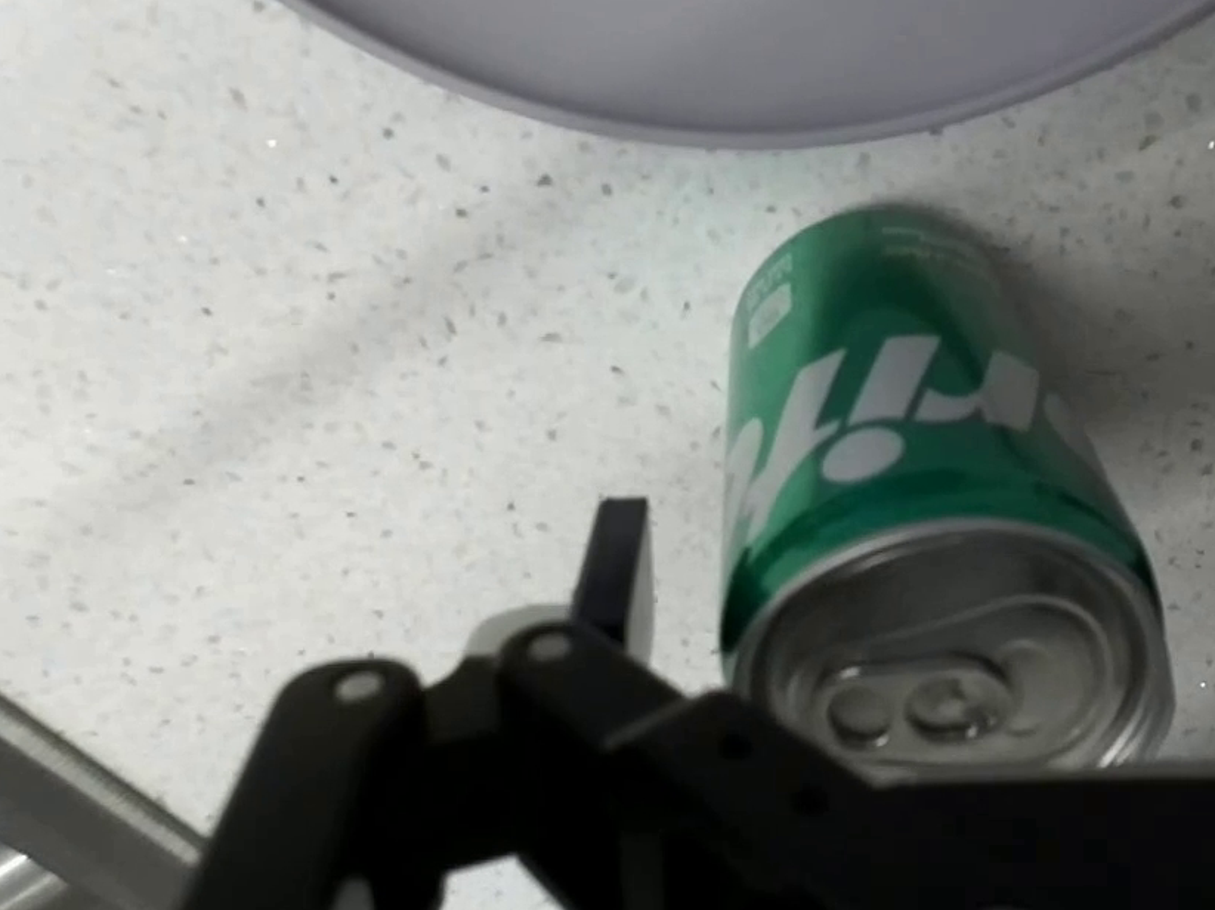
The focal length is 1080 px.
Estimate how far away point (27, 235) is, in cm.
20.9
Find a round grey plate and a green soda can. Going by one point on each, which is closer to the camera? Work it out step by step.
Round grey plate: at (665, 16), depth ~ 18.7 cm
Green soda can: at (942, 612), depth ~ 13.4 cm
Compare the depths: 13.4 < 18.7
Answer: green soda can
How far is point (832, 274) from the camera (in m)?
0.18
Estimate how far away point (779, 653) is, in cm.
13.8
